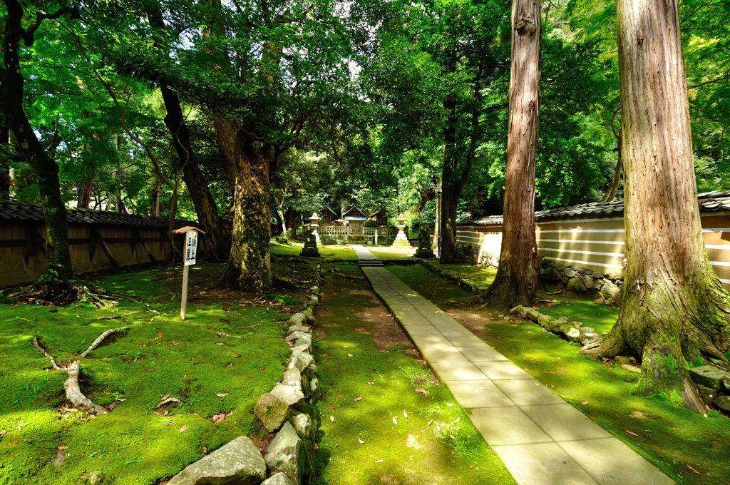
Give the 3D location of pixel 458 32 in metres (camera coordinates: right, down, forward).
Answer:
(3.49, -7.89, 11.80)

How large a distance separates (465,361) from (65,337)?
5276mm

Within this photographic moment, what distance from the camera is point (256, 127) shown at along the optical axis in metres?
7.11

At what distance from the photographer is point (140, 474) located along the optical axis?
1.95 meters

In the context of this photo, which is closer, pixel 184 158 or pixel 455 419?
pixel 455 419

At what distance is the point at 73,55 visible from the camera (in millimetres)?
8562

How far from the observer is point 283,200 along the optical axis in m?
30.5

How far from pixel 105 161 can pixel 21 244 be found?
217 inches

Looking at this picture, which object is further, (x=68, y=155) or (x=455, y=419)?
(x=68, y=155)

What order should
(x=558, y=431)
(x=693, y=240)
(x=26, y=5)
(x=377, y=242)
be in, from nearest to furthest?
(x=558, y=431)
(x=693, y=240)
(x=26, y=5)
(x=377, y=242)

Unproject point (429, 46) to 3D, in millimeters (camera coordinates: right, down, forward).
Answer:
(2510, -7640, 12219)

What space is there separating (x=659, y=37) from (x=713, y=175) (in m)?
20.0

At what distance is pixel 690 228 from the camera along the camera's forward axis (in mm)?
4184

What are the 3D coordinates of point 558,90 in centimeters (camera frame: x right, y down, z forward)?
(726, -571, 1179)

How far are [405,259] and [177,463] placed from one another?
18.3m

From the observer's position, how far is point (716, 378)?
3.52 m

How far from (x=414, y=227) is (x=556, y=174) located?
843 inches

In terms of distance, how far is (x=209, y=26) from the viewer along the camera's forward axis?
8.04m

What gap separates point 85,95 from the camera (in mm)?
9641

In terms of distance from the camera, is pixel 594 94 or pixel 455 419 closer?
pixel 455 419

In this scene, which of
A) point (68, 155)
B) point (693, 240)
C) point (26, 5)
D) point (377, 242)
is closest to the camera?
point (693, 240)

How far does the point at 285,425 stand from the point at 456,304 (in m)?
7.01

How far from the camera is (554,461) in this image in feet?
8.93
